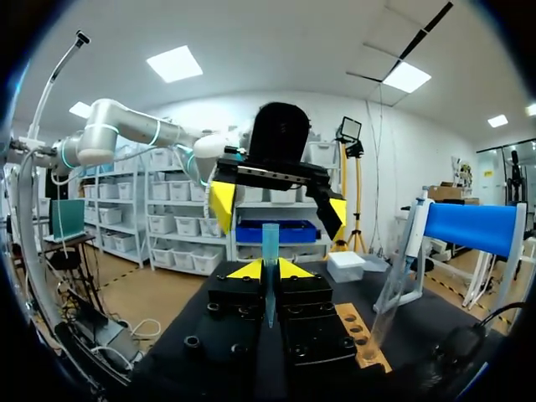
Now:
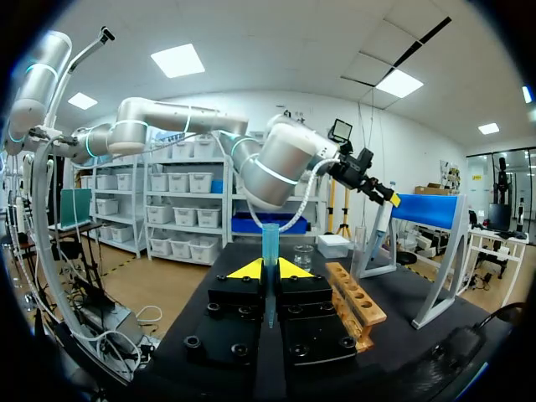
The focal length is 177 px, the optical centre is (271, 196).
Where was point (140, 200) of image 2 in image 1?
[141, 209]
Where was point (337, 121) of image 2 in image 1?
[345, 118]
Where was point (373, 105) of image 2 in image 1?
[382, 102]
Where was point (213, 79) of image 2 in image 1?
[213, 82]
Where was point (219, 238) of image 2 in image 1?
[223, 248]
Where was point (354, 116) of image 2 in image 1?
[363, 115]
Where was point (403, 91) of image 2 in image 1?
[411, 86]
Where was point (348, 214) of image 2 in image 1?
[361, 219]
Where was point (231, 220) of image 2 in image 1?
[235, 229]
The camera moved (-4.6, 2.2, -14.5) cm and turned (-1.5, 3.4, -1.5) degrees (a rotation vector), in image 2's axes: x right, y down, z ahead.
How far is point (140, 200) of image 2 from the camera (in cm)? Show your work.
In image 1: (141, 209)
Lens distortion: too large to triangulate
Depth ~ 234.4 cm
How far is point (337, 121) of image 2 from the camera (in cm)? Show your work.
In image 1: (345, 118)
Lens distortion: too large to triangulate
Depth ~ 169.1 cm
